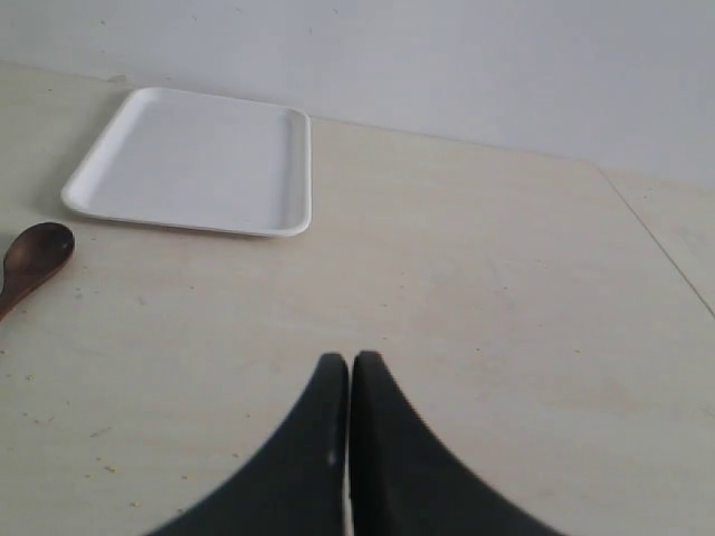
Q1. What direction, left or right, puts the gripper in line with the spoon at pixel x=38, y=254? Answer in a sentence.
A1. To reach the spoon at pixel x=38, y=254, the hand has to go left.

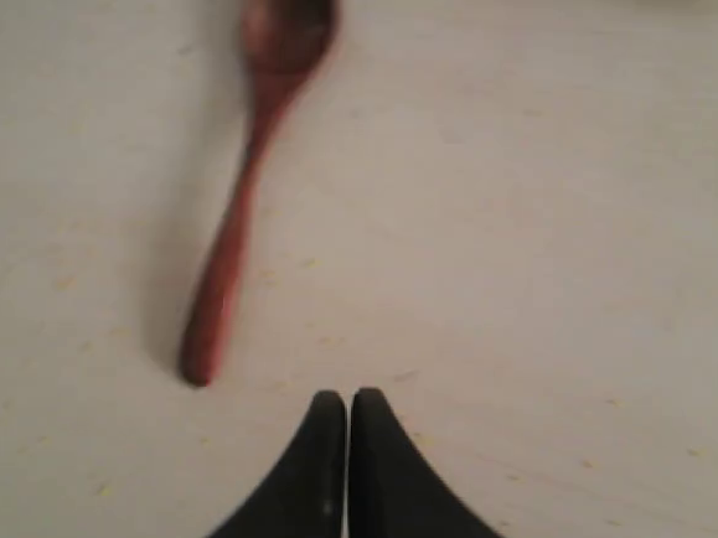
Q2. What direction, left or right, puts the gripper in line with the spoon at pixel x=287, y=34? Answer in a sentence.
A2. To reach the spoon at pixel x=287, y=34, the hand has to go left.

